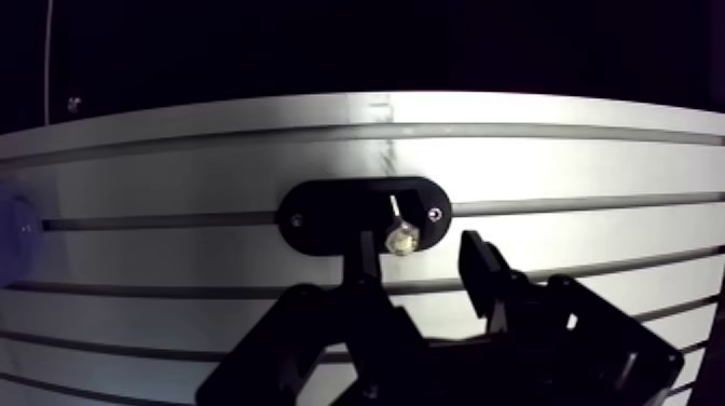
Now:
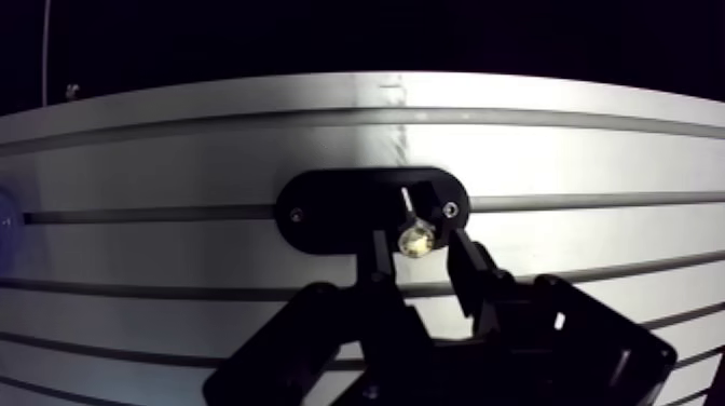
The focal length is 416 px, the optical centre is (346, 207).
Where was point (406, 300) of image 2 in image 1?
[393, 299]
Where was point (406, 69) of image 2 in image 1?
[396, 89]
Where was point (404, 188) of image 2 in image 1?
[392, 195]
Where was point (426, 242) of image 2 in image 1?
[411, 242]
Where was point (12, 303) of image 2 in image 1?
[29, 306]
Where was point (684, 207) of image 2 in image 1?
[661, 209]
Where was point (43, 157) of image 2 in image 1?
[60, 169]
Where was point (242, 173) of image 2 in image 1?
[246, 183]
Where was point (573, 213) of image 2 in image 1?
[551, 216]
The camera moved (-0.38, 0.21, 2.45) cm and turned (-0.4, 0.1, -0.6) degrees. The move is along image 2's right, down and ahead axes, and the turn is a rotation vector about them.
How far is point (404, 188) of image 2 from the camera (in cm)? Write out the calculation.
Same point in image 1: (392, 195)
Lens distortion: small
Corrected for the turn = (392, 195) rotated by (0.4, -0.1, 0.6) degrees = (391, 193)
Disparity in x = 391 - 404 = -13 px
Pixels from centre = 391 - 346 = 45 px
Depth = (focal length · move right - pixels from centre · move ahead) / disparity = (416 · (-0.38) - 45 · 2.45) / (-13) = (-158.08 - 110.25) / (-13) = -268.33 / (-13) = 20.6 cm
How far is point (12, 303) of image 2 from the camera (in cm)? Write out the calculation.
Same point in image 1: (29, 306)
Lens distortion: too large to triangulate
Depth by eye ≈ 24.1 cm
